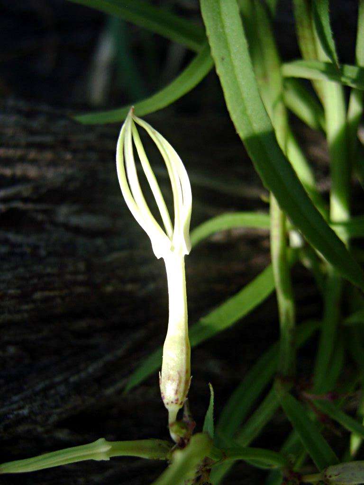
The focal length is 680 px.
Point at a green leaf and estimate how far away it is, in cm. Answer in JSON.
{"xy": [213, 321], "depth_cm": 11.0}
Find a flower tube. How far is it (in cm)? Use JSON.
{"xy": [162, 248], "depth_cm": 8.8}
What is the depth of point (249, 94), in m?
0.094
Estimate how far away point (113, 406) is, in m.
0.114
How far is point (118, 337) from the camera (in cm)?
11.8
